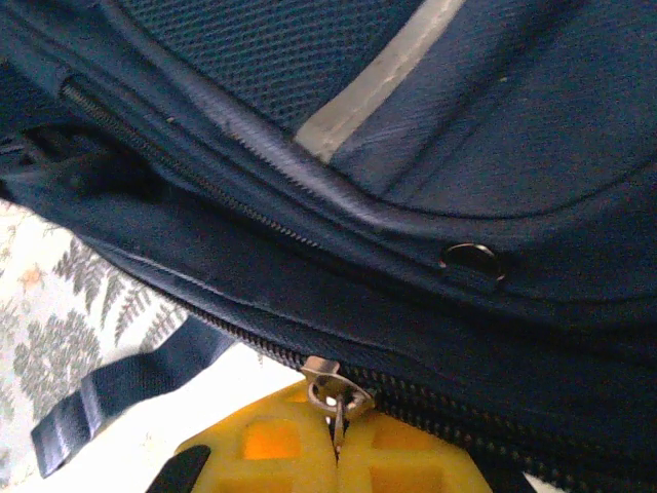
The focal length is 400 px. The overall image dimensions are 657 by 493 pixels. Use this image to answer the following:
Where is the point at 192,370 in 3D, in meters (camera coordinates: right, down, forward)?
(-0.058, 0.051, 0.165)

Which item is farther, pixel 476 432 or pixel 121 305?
pixel 121 305

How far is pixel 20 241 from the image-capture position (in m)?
0.230

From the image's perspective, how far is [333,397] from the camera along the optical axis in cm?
7.9

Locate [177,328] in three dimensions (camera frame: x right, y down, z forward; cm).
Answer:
(-6.7, 3.5, 17.2)

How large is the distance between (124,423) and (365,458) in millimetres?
159

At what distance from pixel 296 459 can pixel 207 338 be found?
113 millimetres

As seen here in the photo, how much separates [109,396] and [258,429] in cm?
14.3

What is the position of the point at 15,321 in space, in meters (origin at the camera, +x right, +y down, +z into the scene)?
(-0.176, 0.042, 0.221)

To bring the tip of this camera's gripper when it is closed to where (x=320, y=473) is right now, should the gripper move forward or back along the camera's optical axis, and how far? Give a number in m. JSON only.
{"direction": "back", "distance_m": 0.037}

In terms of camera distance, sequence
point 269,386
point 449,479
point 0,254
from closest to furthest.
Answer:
point 449,479 → point 269,386 → point 0,254

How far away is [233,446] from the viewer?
63mm

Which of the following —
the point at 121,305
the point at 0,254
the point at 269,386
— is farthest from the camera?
the point at 0,254

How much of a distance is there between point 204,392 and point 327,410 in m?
0.106

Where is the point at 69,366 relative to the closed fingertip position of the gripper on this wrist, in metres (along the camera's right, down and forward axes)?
(-0.132, 0.024, 0.104)

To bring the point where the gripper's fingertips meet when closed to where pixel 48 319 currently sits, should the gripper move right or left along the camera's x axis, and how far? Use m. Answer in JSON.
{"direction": "left", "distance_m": 0.151}

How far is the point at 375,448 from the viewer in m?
0.065

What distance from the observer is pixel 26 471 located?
0.654 feet

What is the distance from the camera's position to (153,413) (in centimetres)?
17.1

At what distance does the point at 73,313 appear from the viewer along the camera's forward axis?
0.662ft

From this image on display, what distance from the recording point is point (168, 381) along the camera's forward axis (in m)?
0.169

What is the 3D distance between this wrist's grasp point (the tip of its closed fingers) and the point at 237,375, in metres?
0.075

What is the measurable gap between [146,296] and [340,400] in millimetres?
136

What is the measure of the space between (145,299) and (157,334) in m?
0.018

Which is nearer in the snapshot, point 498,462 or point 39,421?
point 498,462

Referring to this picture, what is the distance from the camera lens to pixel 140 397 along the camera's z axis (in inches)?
6.84

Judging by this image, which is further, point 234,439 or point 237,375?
point 237,375
